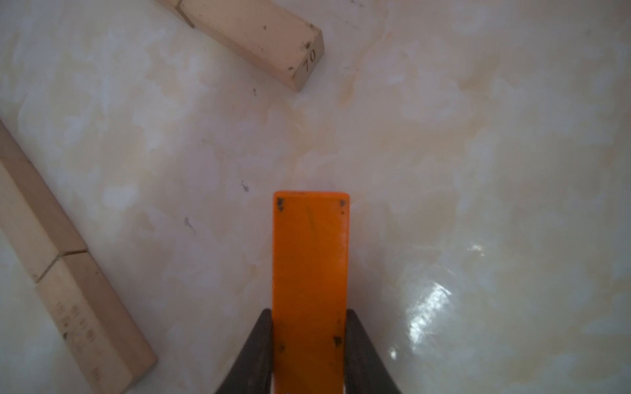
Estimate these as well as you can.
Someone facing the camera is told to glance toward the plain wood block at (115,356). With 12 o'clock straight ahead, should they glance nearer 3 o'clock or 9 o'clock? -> 3 o'clock.
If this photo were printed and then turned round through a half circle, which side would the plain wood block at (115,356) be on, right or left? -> Right.
